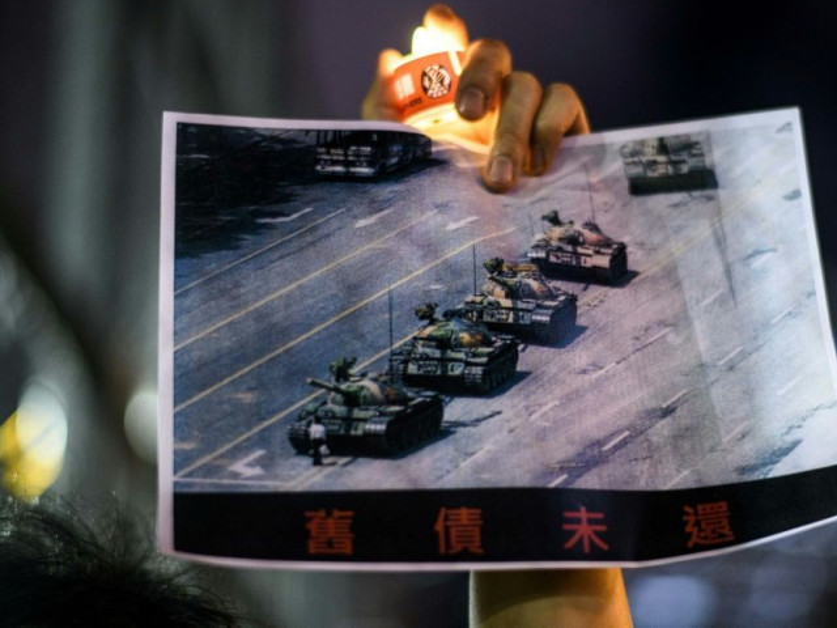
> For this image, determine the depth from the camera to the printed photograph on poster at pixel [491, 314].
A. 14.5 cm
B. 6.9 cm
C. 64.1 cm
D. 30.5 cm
C
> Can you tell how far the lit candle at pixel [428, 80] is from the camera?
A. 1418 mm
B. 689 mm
B
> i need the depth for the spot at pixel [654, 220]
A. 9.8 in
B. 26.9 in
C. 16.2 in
B
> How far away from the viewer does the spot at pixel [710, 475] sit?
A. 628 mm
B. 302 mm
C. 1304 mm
A
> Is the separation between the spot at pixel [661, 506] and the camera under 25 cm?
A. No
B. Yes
A
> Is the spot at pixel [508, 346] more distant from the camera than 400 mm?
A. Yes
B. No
A
